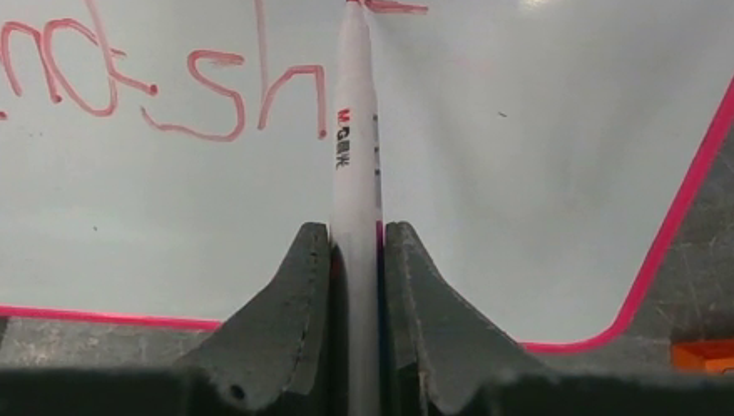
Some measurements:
[INFO] which farther the spot at pixel (241, 258) or the spot at pixel (144, 59): the spot at pixel (241, 258)
[INFO] farther from camera (the spot at pixel (432, 102) vs the spot at pixel (278, 218)): the spot at pixel (278, 218)
[INFO] which nearer the spot at pixel (171, 311) or the spot at pixel (122, 97): the spot at pixel (122, 97)
[INFO] camera-to-spot at pixel (465, 214) distance: 233 mm
[INFO] real distance the spot at pixel (465, 214) to the spot at pixel (241, 258): 83 mm
